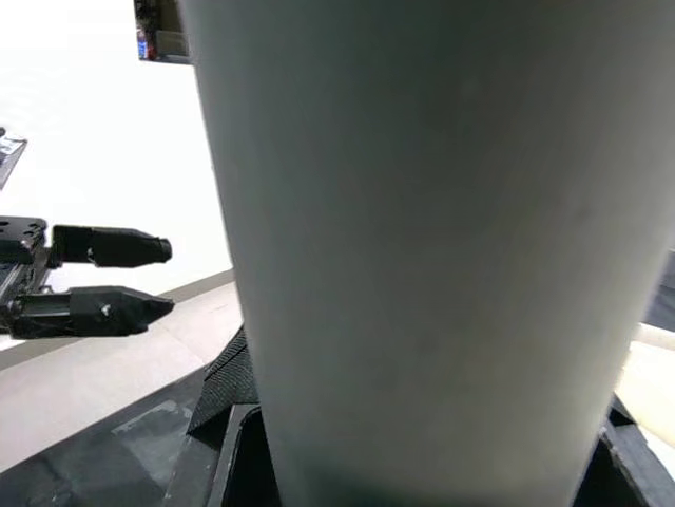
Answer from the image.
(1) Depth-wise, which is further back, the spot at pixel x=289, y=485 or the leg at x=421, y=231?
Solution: The spot at pixel x=289, y=485.
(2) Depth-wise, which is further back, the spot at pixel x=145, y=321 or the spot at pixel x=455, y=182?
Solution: The spot at pixel x=145, y=321.
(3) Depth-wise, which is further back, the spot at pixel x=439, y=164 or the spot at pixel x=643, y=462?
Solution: The spot at pixel x=643, y=462.
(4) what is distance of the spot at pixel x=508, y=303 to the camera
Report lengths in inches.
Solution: Approx. 1.6 inches.
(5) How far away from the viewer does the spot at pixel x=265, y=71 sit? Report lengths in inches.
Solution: Approx. 1.5 inches.
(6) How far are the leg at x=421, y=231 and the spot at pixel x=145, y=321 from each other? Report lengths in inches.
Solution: Approx. 8.4 inches.
